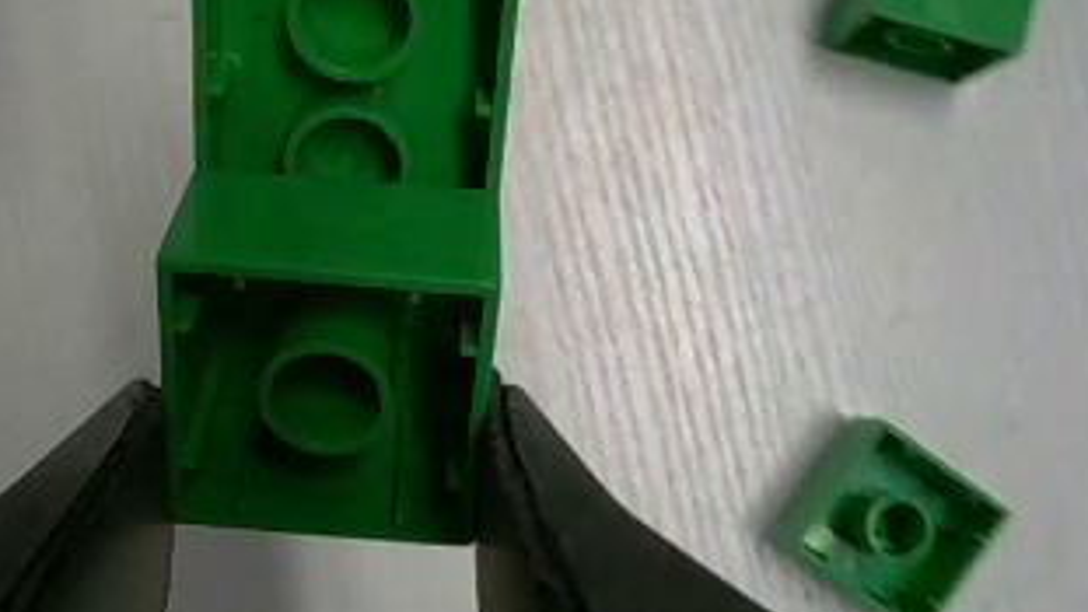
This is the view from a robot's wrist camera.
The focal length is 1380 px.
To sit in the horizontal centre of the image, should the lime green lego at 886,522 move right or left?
left
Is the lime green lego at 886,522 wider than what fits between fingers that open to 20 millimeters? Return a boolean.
true
